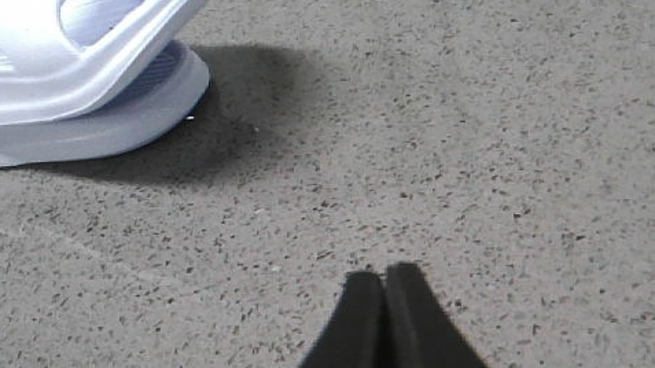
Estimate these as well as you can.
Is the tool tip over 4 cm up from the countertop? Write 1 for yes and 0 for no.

1.

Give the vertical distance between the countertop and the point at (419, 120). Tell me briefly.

Its height is 0.0 cm.

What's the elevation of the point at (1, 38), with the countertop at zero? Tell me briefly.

Its height is 8.3 cm.

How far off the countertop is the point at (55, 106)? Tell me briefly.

Its height is 5.7 cm.

